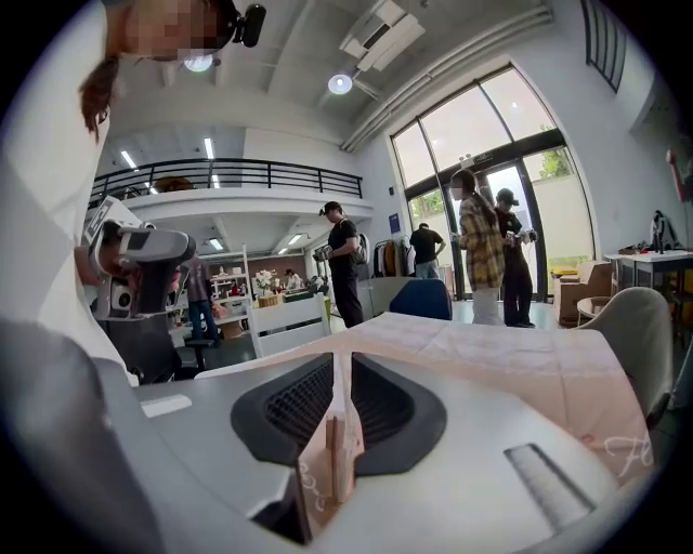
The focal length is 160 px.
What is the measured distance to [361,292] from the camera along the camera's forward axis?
393.0 centimetres

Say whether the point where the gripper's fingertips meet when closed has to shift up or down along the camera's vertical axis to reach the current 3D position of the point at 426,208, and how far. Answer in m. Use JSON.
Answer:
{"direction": "up", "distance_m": 1.593}

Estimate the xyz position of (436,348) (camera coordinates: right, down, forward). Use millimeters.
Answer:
(215, 176, 337)

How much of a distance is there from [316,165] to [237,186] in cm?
213.5

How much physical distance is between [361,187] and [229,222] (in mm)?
3867

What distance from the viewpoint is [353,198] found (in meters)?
4.101

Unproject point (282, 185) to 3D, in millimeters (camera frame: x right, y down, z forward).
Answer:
(-1493, -2097, 3467)

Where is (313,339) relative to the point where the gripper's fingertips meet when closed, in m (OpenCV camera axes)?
(-0.152, 0.273, 0.672)

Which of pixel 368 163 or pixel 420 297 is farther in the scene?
pixel 368 163

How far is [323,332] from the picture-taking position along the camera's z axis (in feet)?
2.669

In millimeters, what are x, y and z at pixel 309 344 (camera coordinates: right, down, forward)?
(-111, 218, 476)

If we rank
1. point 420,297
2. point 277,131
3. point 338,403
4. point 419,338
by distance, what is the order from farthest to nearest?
1. point 277,131
2. point 420,297
3. point 419,338
4. point 338,403

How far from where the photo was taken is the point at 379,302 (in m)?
3.434

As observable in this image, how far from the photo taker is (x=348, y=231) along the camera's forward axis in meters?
1.740

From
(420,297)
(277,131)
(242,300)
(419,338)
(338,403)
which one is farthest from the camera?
(277,131)

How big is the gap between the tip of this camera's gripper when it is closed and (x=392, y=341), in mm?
371

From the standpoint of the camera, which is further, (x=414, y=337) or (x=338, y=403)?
(x=414, y=337)

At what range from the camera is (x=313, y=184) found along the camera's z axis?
3.919 meters

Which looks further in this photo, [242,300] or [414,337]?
[242,300]

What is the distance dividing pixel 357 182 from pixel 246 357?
509.4cm

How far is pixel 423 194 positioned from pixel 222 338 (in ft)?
18.099

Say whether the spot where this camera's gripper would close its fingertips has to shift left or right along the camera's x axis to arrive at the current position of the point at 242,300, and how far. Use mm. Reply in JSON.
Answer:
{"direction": "left", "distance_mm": 2039}

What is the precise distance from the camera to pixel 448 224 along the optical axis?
3033 millimetres

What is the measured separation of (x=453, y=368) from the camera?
256 millimetres

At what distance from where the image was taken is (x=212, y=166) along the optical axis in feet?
8.454

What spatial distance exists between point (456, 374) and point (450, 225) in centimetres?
365.2

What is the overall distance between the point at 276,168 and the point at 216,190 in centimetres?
158.3
